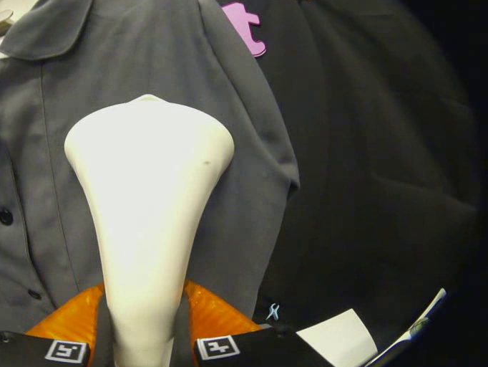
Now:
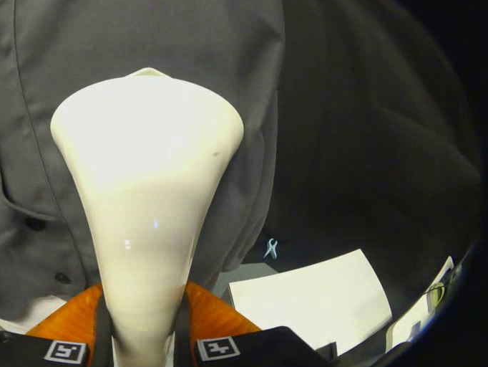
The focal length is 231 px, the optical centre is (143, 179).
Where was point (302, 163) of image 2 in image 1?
[304, 244]
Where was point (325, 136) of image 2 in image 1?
[327, 216]
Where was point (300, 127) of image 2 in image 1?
[303, 211]
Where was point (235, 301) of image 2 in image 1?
out of view
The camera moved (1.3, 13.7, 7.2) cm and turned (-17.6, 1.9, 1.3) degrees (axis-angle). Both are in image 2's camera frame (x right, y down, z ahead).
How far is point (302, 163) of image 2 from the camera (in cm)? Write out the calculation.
Same point in image 1: (304, 244)
Lens distortion: too large to triangulate
Estimated depth ≈ 84.8 cm
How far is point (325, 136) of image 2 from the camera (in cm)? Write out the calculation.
Same point in image 1: (327, 216)
Lens distortion: too large to triangulate
Estimated depth ≈ 72.6 cm
